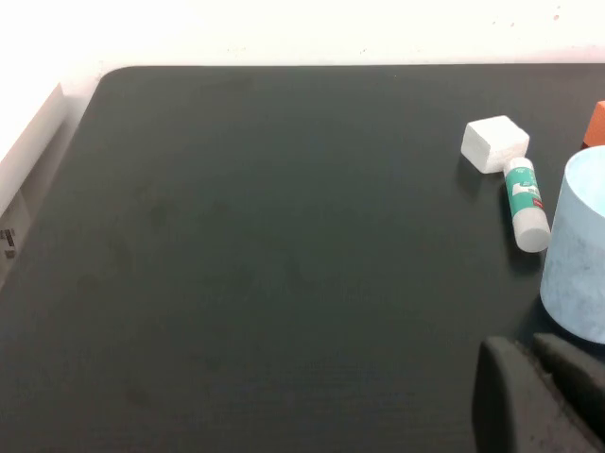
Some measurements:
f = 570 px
Input: What distance is there between the spot at pixel column 321, row 167 and the spot at pixel column 49, row 159?
A. 30.7 centimetres
B. 12.4 centimetres
C. 48.3 centimetres
D. 19.5 centimetres
Output: A
Input: How far does the camera sit from the spot at pixel column 514, row 386?
A. 9.2 centimetres
B. 19.0 centimetres
Output: A
Input: Relative to the camera, is the spot at pixel column 321, row 167 nearer than the spot at pixel column 8, row 429?
A. Yes
B. No
Output: B
Input: How far is the spot at pixel column 49, row 159 from me, looking through this camera?
A. 58.4 centimetres
B. 122.9 centimetres
Output: A
